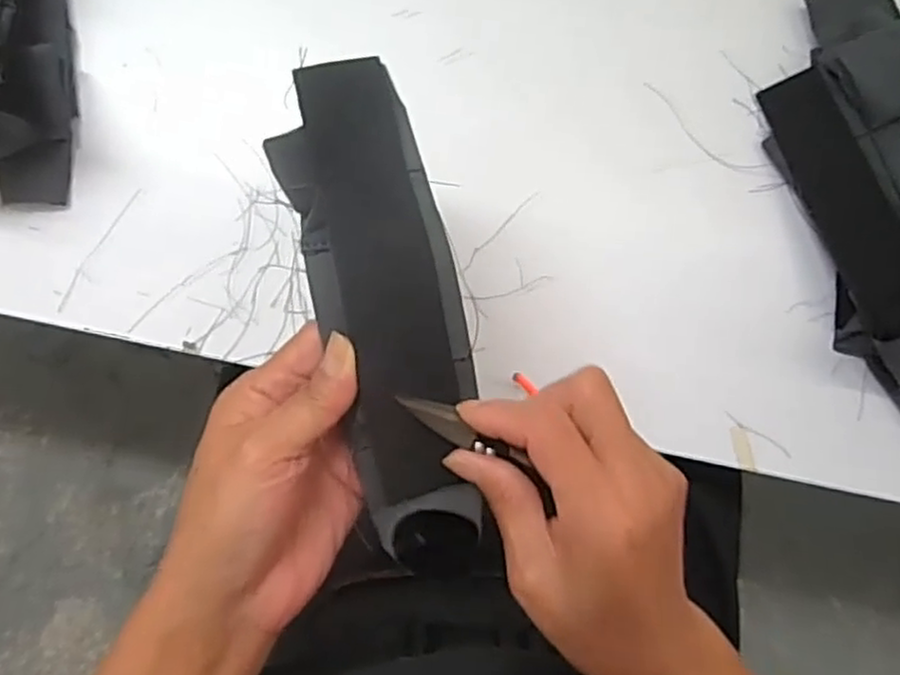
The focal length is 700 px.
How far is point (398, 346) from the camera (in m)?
0.268
